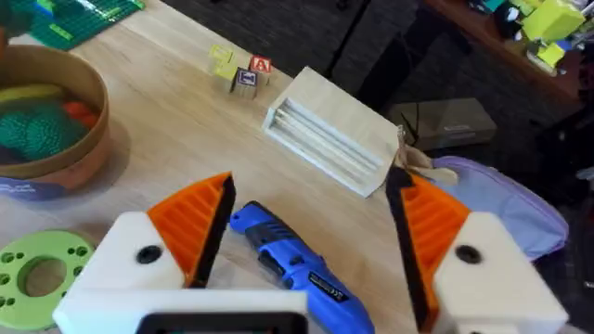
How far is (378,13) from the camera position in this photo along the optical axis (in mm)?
2375

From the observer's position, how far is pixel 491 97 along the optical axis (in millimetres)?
2315

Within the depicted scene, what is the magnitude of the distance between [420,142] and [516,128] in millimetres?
989

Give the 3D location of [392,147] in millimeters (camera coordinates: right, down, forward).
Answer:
(132, -21, 492)

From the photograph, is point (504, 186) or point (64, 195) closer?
point (64, 195)

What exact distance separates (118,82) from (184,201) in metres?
0.400

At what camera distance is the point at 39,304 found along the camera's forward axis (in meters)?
0.301

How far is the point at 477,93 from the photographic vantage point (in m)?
2.289

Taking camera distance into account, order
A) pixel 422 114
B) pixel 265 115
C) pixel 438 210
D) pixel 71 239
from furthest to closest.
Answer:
pixel 422 114
pixel 265 115
pixel 71 239
pixel 438 210

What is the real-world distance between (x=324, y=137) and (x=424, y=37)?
1.036 metres

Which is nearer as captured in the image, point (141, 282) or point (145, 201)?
point (141, 282)

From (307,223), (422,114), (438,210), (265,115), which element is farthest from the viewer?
(422,114)

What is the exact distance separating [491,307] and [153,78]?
50.3 cm

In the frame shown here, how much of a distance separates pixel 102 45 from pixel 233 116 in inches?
8.49

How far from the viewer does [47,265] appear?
0.330 metres

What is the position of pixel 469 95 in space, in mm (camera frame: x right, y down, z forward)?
(1113, -446, 2245)

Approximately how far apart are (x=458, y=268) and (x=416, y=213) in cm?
3.5

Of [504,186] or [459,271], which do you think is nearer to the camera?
[459,271]

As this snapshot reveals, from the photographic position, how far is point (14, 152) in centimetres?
29.8

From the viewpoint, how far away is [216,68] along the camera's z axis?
0.496 meters

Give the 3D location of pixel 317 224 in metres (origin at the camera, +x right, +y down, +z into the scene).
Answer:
(0.022, 0.083, 0.450)

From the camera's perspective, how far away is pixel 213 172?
44.2 cm

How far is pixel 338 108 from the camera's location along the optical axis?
0.500 metres
